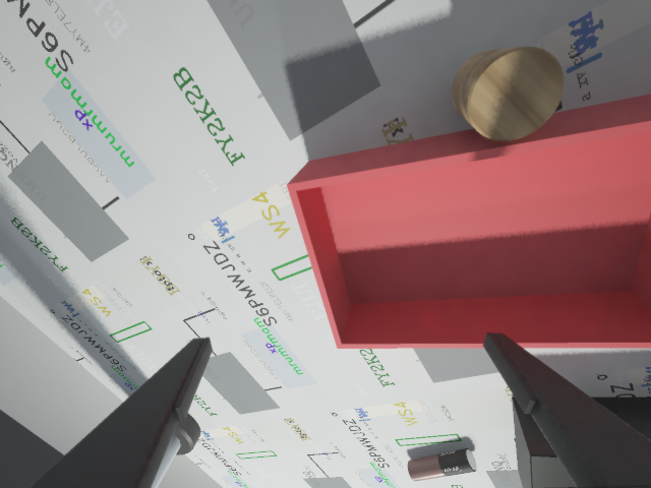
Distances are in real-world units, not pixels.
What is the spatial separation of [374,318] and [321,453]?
246 mm

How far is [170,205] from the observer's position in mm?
231

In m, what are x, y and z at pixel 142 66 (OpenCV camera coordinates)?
(-0.107, -0.104, 0.184)

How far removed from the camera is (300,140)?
0.611ft

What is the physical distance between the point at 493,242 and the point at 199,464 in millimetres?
504

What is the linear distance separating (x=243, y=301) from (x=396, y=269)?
13.2 centimetres

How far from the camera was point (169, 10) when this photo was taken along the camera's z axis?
16.6 cm

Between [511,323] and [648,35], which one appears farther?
[511,323]

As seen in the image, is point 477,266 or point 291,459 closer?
point 477,266

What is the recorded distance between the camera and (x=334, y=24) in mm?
154

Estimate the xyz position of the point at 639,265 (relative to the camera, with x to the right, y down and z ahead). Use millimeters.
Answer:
(176, 12, 176)

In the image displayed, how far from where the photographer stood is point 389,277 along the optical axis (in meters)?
0.218

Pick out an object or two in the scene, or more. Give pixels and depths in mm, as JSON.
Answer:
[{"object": "battery", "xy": [441, 465], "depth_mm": 300}, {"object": "tray", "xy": [487, 236], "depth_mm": 188}, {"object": "cylinder", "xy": [509, 90], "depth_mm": 110}]

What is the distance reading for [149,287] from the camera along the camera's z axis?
0.282 meters

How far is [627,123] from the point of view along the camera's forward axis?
0.378 feet

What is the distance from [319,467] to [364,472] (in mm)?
56

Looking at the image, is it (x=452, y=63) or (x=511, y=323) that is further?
(x=511, y=323)

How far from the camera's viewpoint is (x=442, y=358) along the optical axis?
0.249 meters
